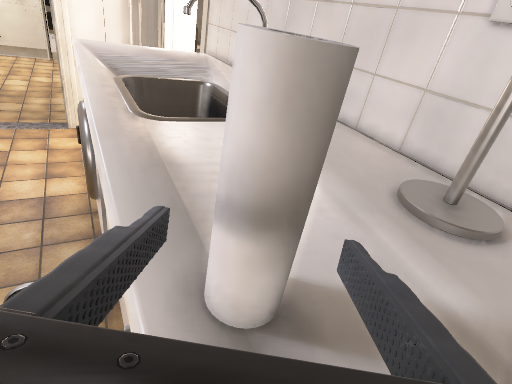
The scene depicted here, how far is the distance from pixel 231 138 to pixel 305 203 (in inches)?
2.69

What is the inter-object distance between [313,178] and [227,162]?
0.06 metres

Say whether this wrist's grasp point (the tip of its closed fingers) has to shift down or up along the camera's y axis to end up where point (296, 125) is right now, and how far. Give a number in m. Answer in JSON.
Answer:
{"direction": "up", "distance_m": 0.070}

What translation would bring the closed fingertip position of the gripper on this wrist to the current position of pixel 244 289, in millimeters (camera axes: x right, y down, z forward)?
(-8, 45, 35)

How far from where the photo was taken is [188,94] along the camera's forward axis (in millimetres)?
1080

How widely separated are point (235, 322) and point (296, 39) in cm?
22.1

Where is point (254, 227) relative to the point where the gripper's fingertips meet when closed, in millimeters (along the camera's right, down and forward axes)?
(0, -8, 5)

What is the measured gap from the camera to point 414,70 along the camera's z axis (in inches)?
28.06

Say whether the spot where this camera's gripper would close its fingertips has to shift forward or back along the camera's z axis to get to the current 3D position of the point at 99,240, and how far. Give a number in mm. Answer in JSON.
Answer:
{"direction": "back", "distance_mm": 69}

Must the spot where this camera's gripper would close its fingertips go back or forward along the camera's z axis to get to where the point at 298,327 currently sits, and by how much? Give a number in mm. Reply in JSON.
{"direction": "forward", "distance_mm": 69}

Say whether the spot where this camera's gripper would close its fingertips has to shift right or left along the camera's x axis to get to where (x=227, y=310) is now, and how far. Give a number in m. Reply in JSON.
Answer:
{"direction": "left", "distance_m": 0.023}

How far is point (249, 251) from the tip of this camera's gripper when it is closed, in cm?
2.0

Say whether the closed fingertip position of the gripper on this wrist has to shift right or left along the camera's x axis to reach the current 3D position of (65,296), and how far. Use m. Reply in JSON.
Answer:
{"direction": "left", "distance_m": 0.060}

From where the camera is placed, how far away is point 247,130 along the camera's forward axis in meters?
0.18

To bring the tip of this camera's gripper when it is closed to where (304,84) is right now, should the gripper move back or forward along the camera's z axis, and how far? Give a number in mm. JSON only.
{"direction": "back", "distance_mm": 43}

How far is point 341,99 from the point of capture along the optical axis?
18.3cm

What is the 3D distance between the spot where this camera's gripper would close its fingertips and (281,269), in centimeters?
4.9

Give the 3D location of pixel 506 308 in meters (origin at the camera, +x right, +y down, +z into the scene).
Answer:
(0.282, 0.131, 0.343)

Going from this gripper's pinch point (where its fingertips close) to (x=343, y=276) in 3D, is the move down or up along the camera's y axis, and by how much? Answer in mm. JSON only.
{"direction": "down", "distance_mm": 21}

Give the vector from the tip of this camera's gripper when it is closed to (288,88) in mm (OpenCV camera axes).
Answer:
(18, -88, -42)
